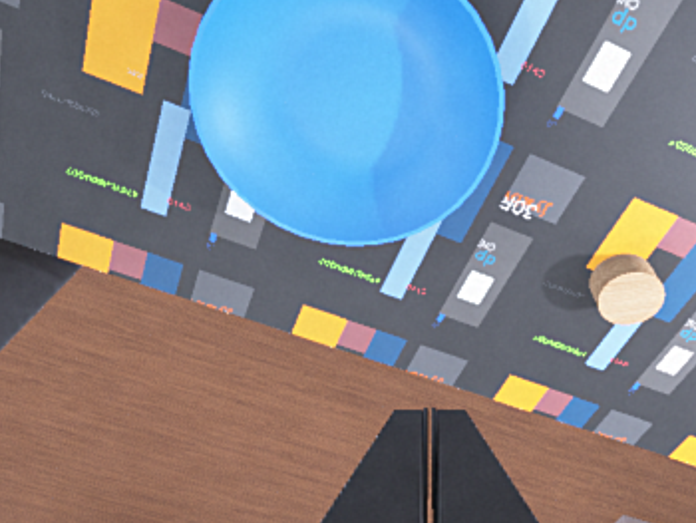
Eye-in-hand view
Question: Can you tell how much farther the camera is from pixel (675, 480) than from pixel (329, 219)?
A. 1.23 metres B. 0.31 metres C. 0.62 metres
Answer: A. 1.23 metres

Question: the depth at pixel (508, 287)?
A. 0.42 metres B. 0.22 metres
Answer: A. 0.42 metres

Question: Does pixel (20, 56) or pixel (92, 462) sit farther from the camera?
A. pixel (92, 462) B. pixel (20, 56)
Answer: A. pixel (92, 462)

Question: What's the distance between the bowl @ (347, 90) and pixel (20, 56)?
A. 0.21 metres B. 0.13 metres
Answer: A. 0.21 metres

